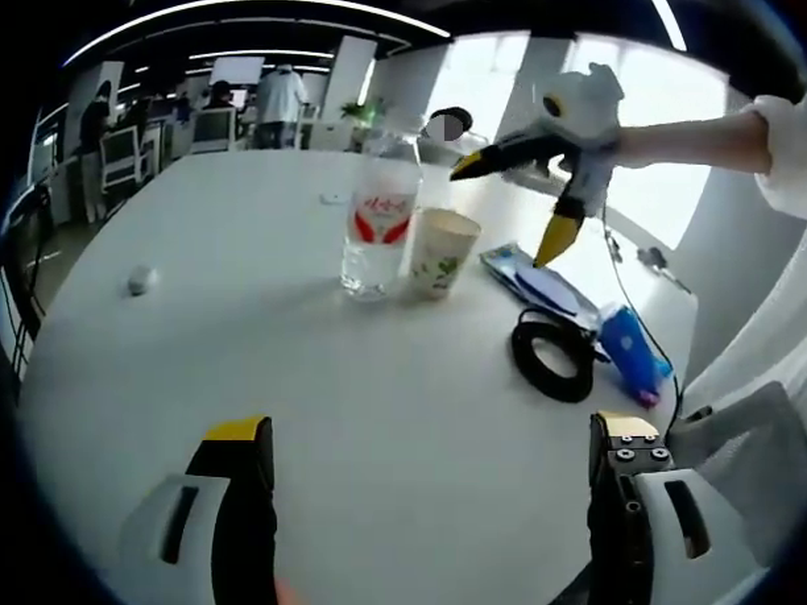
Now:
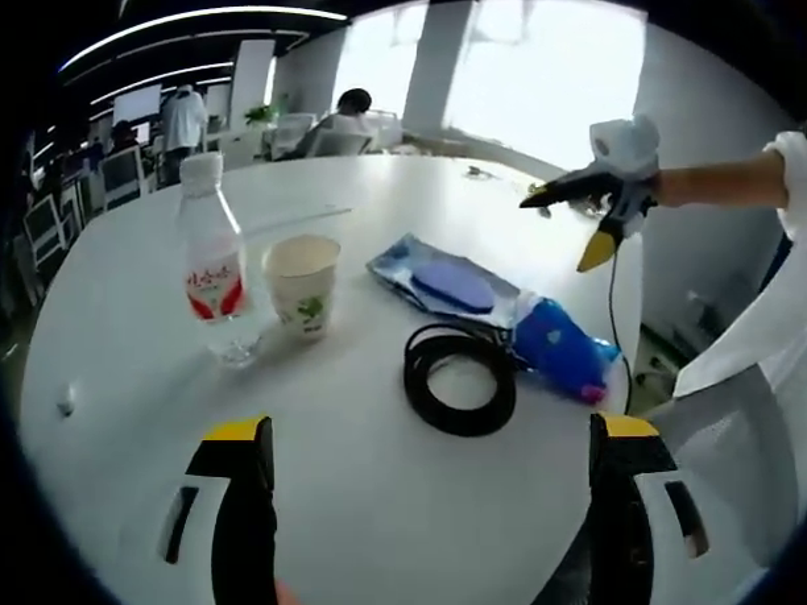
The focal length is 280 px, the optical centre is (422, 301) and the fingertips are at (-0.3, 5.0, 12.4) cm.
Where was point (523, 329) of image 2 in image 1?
[605, 329]
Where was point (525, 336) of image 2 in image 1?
[606, 336]
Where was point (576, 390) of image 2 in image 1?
[637, 393]
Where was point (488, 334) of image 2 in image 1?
[576, 330]
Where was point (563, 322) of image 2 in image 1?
[635, 332]
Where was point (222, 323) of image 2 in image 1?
[375, 251]
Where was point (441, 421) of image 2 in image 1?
[540, 381]
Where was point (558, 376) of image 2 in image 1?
[626, 376]
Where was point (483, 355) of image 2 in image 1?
[570, 345]
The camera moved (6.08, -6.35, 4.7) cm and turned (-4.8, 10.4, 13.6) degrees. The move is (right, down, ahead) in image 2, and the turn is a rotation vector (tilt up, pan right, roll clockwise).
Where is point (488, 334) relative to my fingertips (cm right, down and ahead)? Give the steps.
In image 1: (576, 330)
Lens distortion: large, but it mostly cancels out here
Without the rotation = (576, 330) rotated by (4.8, -10.4, -13.6) degrees = (515, 277)
Disparity in y = 277 - 334 = -57 px
Pixels from centre = 277 - 301 = -24 px
Depth = (focal length · move down - pixels from centre · move ahead) / disparity = (280 · (-6.35) - (-24) · 4.7) / (-57) = (-1778 - (-112.8)) / (-57) = -1665.2 / (-57) = 29.2 cm
Right of the camera = (x - centre x) · depth / focal length = (488 - 422) · 29.2 / 280 = 6.9 cm
Down from the camera = (y - centre y) · depth / focal length = (334 - 301) · 29.2 / 280 = 3.4 cm
Offset = (right, down, depth) - fingertips = (6.9, 3.4, 29.2) - (-0.3, 5.0, 12.4) = (7.2, -1.6, 16.8) cm
Between the fingers? no
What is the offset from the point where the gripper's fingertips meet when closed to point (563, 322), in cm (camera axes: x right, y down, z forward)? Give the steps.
In image 1: (635, 332)
Lens distortion: too large to triangulate
Depth ≈ 24.9 cm
Right of the camera ≈ 13.8 cm
Down from the camera ≈ 2.1 cm
Offset = (right, down, depth) - fingertips = (13.8, 2.1, 24.9) - (-0.3, 5.0, 12.4) = (14.1, -2.9, 12.5) cm
Between the fingers? no
